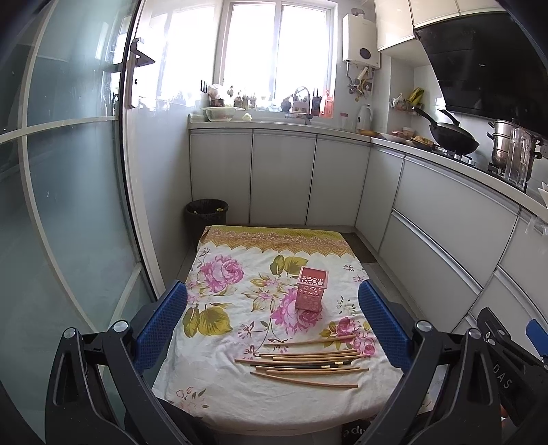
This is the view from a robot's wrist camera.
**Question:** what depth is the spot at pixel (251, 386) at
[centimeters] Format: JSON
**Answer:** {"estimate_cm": 34.0}

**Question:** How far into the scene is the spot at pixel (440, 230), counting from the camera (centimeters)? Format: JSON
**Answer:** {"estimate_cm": 72.1}

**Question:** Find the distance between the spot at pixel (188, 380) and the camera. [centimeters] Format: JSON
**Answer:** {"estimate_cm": 32.6}

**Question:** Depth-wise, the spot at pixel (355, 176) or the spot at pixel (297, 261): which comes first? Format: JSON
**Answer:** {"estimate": "spot at pixel (297, 261)"}

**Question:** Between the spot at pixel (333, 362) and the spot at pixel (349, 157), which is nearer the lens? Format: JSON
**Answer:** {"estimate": "spot at pixel (333, 362)"}

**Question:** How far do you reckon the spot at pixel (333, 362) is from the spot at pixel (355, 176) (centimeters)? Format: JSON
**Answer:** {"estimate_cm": 126.9}

